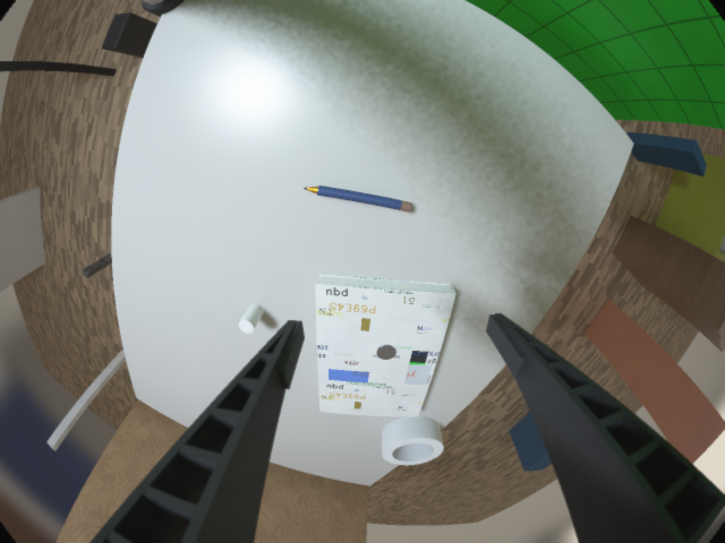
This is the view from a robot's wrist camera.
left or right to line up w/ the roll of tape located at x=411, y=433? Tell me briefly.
Hmm, right.
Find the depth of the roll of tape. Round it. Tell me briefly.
Somewhere near 40 cm.
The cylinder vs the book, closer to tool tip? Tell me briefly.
The book, it's closer.
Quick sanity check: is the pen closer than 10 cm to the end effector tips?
No
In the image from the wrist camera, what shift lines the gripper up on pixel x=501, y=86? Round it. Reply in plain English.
14 cm to the right and 16 cm up to line up with pixel x=501, y=86.
